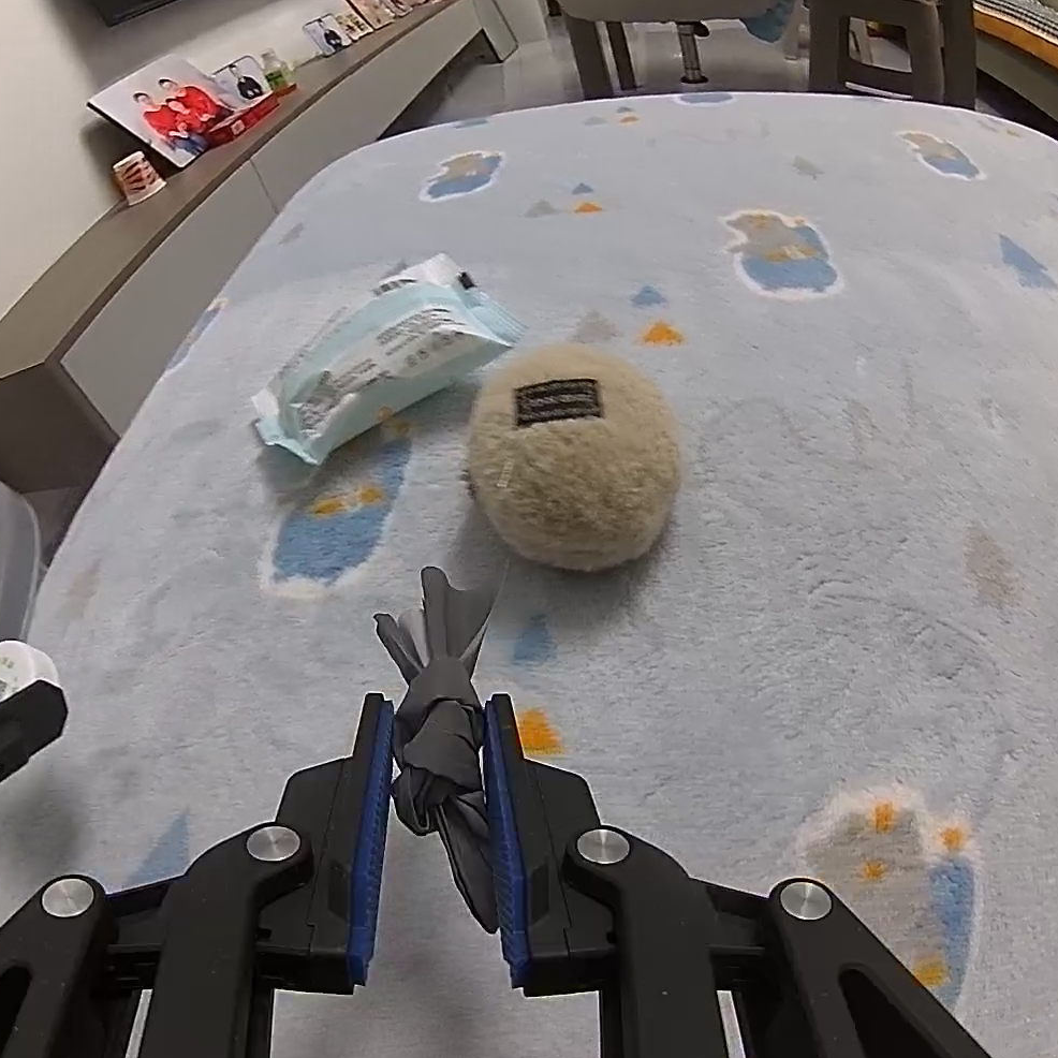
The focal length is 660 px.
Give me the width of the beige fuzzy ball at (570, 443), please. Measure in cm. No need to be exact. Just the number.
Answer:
6
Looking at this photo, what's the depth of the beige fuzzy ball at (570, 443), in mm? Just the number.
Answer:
172
